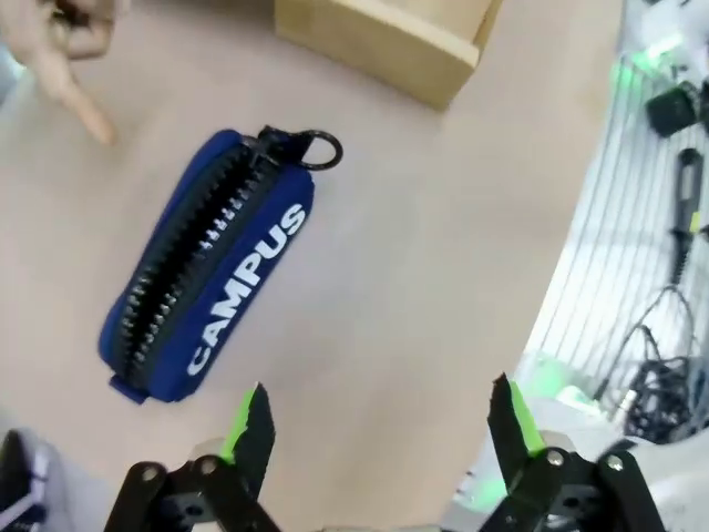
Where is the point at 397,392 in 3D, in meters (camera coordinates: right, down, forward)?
(0.036, 0.105, 0.341)

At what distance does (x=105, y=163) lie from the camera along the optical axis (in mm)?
319

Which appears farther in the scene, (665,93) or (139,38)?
(665,93)

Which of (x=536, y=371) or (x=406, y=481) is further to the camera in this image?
(x=536, y=371)

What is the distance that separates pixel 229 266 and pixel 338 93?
8.04 inches

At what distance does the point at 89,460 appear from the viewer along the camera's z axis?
0.982ft

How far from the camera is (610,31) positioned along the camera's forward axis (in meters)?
0.41

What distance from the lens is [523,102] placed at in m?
0.38

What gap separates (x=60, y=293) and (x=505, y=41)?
533 millimetres

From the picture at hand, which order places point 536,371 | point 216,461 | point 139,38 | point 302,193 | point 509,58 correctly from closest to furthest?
point 216,461, point 302,193, point 139,38, point 509,58, point 536,371

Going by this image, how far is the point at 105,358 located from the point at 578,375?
56.8 centimetres

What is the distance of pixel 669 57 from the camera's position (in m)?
0.53

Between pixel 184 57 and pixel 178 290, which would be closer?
pixel 178 290

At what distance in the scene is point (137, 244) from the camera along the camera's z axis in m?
0.32

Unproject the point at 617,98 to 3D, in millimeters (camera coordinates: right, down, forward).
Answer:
(469, -313, 566)

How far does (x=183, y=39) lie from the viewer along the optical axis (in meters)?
0.34

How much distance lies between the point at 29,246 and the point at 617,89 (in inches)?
35.27

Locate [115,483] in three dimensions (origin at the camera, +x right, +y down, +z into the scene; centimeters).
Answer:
(-23.2, 20.4, 30.2)

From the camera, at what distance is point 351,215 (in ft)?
1.14

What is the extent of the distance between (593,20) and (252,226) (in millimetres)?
529

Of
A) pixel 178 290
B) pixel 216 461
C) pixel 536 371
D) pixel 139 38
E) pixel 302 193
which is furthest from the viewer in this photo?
pixel 536 371

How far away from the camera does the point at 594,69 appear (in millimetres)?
397

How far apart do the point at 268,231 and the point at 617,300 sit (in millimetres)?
541
